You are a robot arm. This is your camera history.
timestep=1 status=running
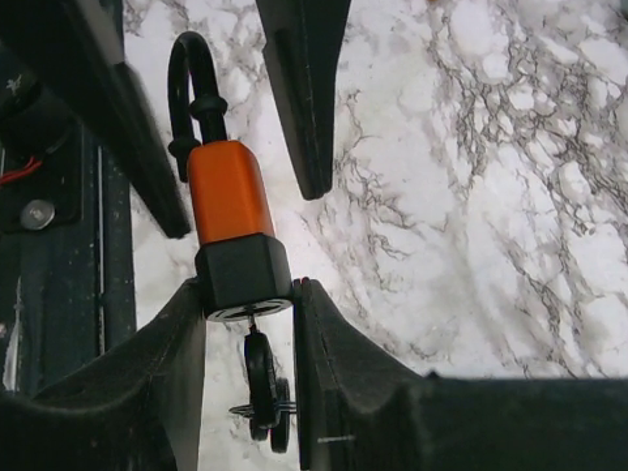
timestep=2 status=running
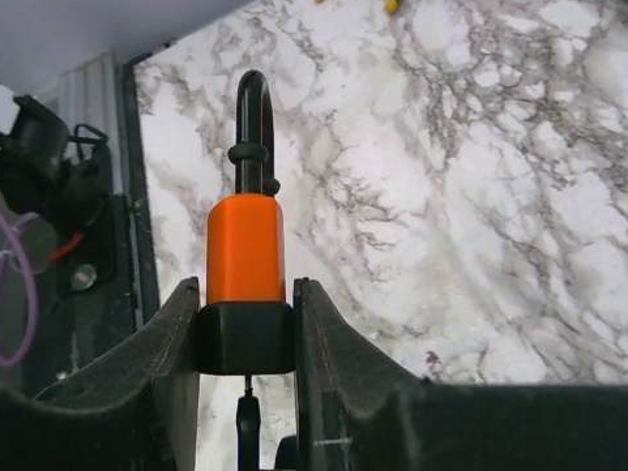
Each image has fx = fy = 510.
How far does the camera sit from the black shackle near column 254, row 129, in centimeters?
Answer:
13.3
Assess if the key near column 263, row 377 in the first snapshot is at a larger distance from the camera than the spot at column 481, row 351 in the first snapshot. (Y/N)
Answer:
N
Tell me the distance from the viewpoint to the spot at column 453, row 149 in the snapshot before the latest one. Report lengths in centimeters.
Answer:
44.9
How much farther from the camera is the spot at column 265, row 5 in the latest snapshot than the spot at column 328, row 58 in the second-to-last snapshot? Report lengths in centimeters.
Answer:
53.7
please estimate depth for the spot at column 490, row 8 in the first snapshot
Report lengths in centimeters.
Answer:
52.1
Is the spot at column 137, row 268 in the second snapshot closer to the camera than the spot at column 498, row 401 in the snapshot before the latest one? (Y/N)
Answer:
N
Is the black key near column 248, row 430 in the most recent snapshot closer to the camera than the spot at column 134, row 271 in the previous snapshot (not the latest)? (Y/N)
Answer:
Y
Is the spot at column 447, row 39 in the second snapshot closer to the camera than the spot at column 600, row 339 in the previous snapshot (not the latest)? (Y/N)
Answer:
N
